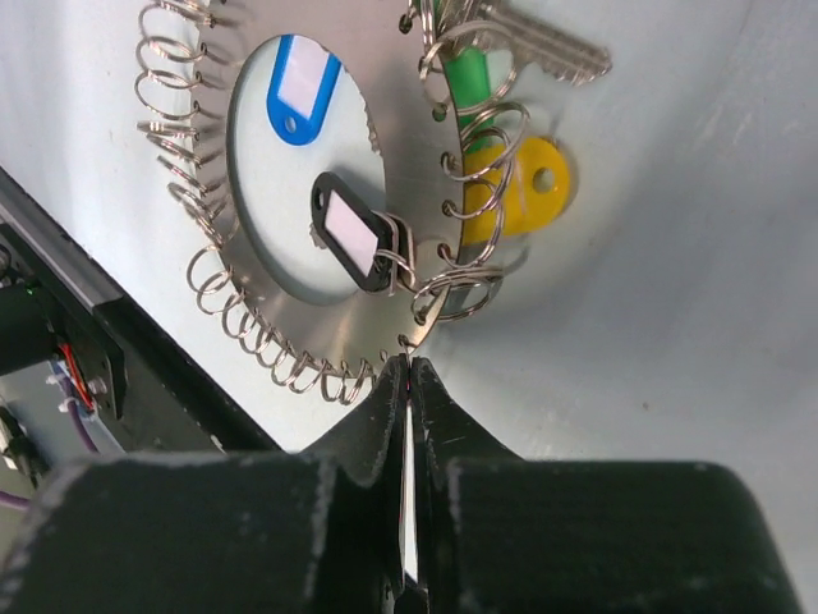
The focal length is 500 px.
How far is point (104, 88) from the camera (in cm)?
24.4
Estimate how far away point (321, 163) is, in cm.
16.7
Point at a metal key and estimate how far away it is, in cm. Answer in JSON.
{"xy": [569, 58], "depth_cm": 10.9}
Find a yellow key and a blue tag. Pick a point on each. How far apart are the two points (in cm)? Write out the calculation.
Yellow key: at (538, 195), depth ≈ 12.1 cm
Blue tag: at (304, 73), depth ≈ 15.4 cm
Gap across the image ≈ 7.9 cm
Depth gap = 15.4 - 12.1 = 3.3 cm
Straight-line distance = sqrt(gap across the image^2 + depth gap^2) = sqrt(7.9^2 + 3.3^2) = 8.6 cm
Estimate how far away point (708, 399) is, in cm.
11.4
